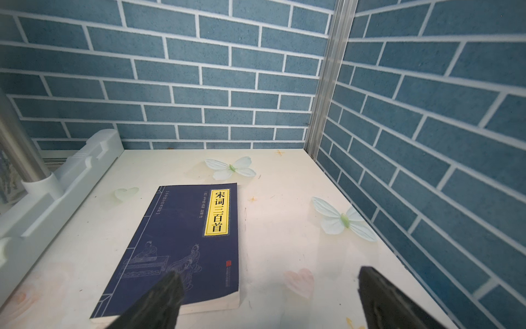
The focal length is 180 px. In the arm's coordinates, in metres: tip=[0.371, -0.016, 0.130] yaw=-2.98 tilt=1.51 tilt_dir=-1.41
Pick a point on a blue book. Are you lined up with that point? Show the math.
Blue book: pixel (185, 237)
Going straight down, the gripper lands: below the picture
Gap right in the picture ≈ -0.097 m
Gap up in the picture ≈ 0.112 m
Picture right, in the arm's axes = (cos(yaw), sin(yaw)) = (cos(-2.98), sin(-2.98)) = (-0.987, -0.161)
Picture up, in the arm's axes = (-sin(yaw), cos(yaw)) = (0.161, -0.987)
Move = gap right × picture right + gap up × picture up = -0.097 × (-0.987, -0.161) + 0.112 × (0.161, -0.987) = (0.114, -0.095) m
Target = tip + move = (0.371, -0.016) + (0.114, -0.095) = (0.485, -0.111) m
Length of the move = √(0.114² + (-0.095)²) = 0.148 m
Lined up (within 0.02 m)? 0.148 ≥ 0.02, so no
